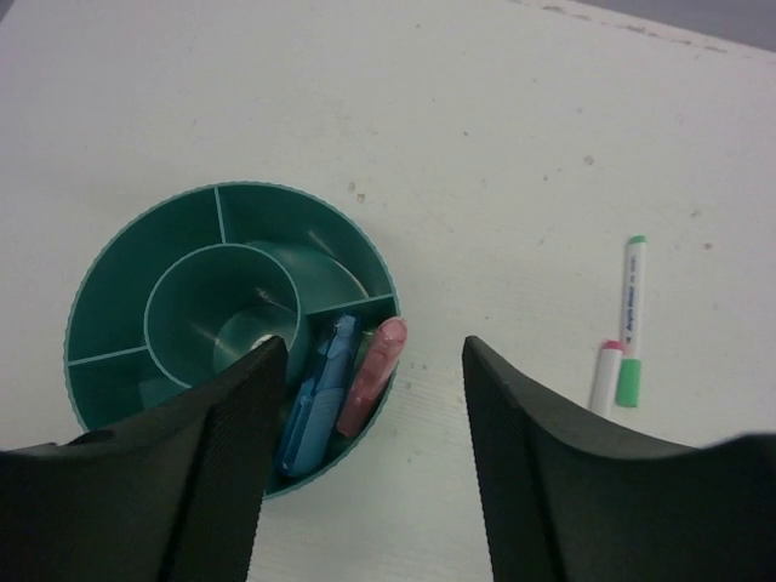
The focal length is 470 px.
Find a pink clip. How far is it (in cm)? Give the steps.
Position in the image: (374, 374)
Opposite edges: (358, 370), (387, 383)
Span in pixels = √((387 − 358)² + (383 − 370)²) = 32 px
Actual span ≈ 1.4 cm
Depth = focal length × actual span / span in pixels = 470 × 1.4 / 32 = 20.6 cm
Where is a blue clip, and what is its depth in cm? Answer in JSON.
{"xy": [318, 394], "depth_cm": 22.1}
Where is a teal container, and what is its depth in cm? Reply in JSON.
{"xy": [123, 261], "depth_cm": 23.4}
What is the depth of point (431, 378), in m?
0.305
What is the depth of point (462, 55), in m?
0.387
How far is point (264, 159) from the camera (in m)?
0.344
